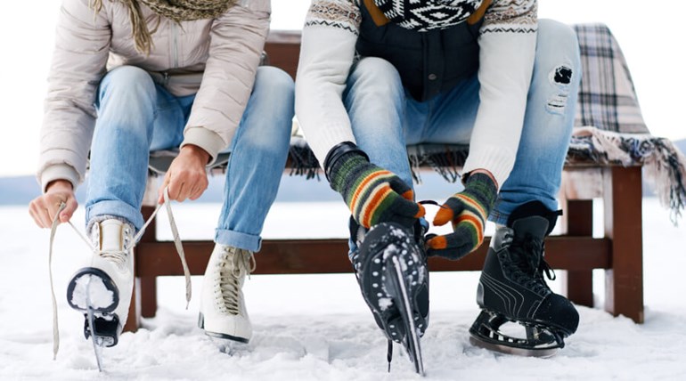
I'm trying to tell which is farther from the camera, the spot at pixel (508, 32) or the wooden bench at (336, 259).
wooden bench at (336, 259)
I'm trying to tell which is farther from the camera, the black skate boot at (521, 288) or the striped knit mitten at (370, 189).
black skate boot
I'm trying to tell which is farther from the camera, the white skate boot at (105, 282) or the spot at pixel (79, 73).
spot at pixel (79, 73)
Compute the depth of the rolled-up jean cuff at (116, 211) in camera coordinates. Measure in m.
1.616
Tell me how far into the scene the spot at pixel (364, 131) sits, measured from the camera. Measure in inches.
65.1
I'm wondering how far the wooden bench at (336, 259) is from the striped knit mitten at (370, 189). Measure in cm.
74.2
